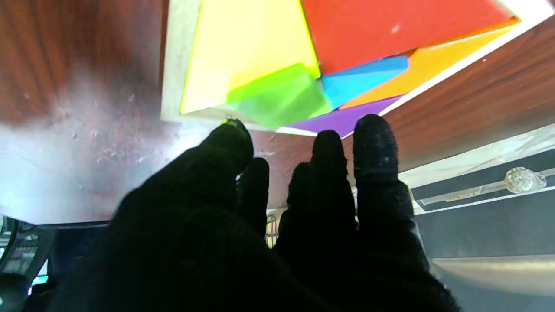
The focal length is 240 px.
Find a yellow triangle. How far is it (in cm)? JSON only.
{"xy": [253, 41], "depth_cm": 10.2}
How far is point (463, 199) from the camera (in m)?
0.414
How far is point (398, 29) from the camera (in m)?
0.106
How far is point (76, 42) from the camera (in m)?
0.101
